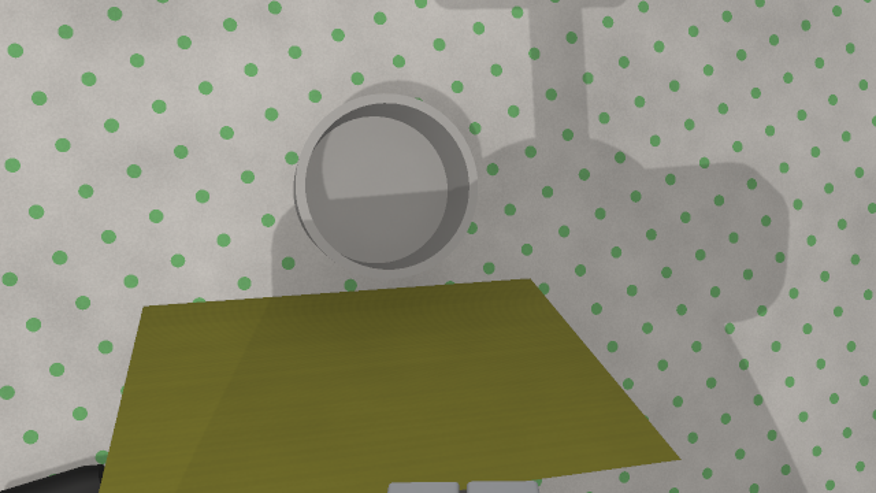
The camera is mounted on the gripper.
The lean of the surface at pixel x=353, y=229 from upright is 90°.
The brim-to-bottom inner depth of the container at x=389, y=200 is 26mm.
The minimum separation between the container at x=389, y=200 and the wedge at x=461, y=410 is 7mm.
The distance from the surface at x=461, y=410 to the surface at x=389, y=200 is 89mm.
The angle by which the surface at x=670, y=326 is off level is 0°.
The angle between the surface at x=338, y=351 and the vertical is 21°.
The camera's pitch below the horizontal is 76°.
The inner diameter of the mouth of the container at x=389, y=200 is 53mm.
